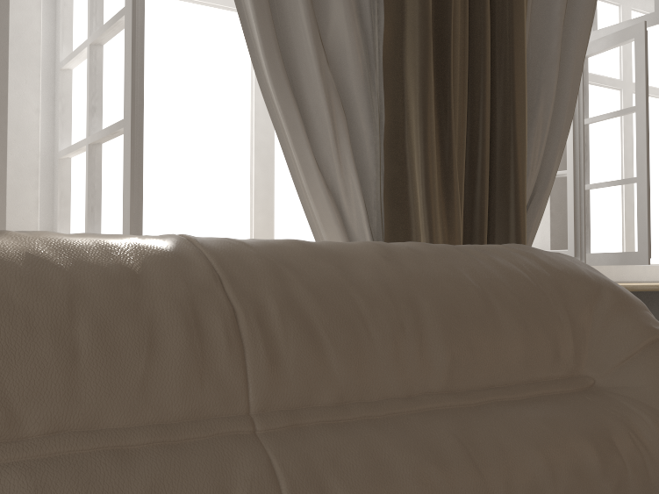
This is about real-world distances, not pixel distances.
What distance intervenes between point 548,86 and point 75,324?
73.7 inches

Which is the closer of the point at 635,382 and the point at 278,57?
the point at 635,382

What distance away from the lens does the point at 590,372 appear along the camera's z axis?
4.23 ft

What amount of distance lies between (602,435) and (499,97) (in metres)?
1.24

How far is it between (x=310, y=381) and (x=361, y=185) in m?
1.13

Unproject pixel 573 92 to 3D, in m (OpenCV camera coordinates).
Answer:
(0.76, -0.48, 2.45)

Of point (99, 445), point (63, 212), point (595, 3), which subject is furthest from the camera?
point (595, 3)

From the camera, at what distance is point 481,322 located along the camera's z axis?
118cm

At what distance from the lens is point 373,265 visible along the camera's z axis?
1.18 meters

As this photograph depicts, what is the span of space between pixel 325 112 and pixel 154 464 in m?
1.24

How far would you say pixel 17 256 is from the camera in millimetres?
898

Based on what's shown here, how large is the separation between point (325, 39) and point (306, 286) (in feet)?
3.57

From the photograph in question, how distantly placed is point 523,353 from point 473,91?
113 cm

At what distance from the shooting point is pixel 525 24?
2.20 meters

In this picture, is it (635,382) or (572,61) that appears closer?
(635,382)

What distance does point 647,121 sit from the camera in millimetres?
2918

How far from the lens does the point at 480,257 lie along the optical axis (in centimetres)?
134

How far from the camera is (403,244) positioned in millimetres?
1344

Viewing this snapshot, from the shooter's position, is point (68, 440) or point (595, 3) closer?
point (68, 440)

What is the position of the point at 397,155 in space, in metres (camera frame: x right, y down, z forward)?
(0.17, -0.23, 1.98)

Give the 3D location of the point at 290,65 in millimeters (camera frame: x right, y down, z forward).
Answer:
(-99, -453, 1938)

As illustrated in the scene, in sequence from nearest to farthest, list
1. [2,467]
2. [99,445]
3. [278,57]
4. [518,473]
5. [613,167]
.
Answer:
[2,467]
[99,445]
[518,473]
[278,57]
[613,167]

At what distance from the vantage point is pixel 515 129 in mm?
2148
